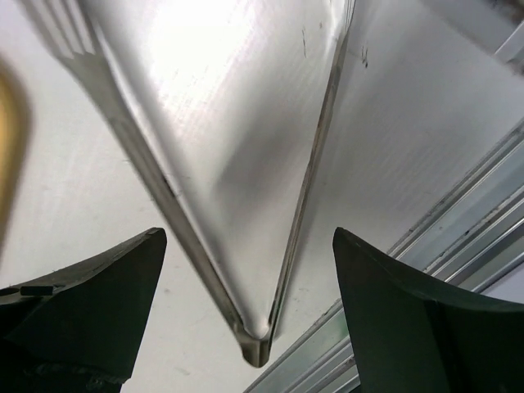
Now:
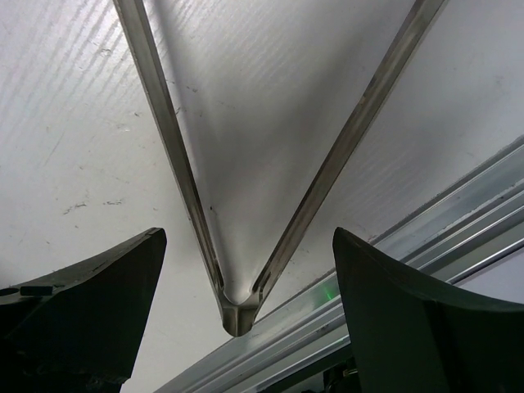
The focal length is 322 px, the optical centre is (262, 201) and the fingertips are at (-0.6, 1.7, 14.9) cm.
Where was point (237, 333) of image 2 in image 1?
[259, 363]
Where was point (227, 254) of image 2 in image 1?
[240, 296]
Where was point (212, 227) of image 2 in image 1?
[223, 276]
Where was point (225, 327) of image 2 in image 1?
[246, 358]
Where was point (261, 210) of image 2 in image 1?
[259, 257]
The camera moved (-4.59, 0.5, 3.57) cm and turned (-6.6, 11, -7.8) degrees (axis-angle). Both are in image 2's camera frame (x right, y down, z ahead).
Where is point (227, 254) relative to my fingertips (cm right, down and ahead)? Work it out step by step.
In image 1: (240, 296)
Lens distortion: small
Corrected for the turn = (240, 296) rotated by (6.6, -11, 7.8) degrees = (167, 251)
Parallax in x = 167 - 227 = -60 px
Pixels from centre = 167 - 262 = -95 px
Depth = (focal length * move right - pixels from centre * move ahead) / parallax = (322 * (-4.59) - (-95) * 3.57) / (-60) = (-1477.98 - (-339.15)) / (-60) = -1138.83 / (-60) = 19.0 cm
Right of the camera = (x - centre x) * depth / focal length = (227 - 262) * 19.0 / 322 = -2.1 cm
Down from the camera = (y - centre y) * depth / focal length = (254 - 201) * 19.0 / 322 = 3.1 cm
From the fingertips = (right, down, depth) - fingertips = (-2.1, 3.1, 19.0) - (-0.6, 1.7, 14.9) = (-1.5, 1.4, 4.1) cm
Would the fingertips close on that exact spot? no
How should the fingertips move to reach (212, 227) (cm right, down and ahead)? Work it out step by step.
In image 1: (223, 276)
Lens distortion: small
Corrected for the turn = (223, 276) rotated by (6.6, -11, 7.8) degrees = (152, 230)
Parallax in x = 152 - 212 = -60 px
Pixels from centre = 152 - 262 = -110 px
Depth = (focal length * move right - pixels from centre * move ahead) / parallax = (322 * (-4.59) - (-110) * 3.57) / (-60) = (-1477.98 - (-392.7)) / (-60) = -1085.28 / (-60) = 18.1 cm
Right of the camera = (x - centre x) * depth / focal length = (212 - 262) * 18.1 / 322 = -2.8 cm
Down from the camera = (y - centre y) * depth / focal length = (227 - 201) * 18.1 / 322 = 1.5 cm
From the fingertips = (right, down, depth) - fingertips = (-2.8, 1.5, 18.1) - (-0.6, 1.7, 14.9) = (-2.2, -0.2, 3.2) cm
Would the fingertips close on that exact spot? no
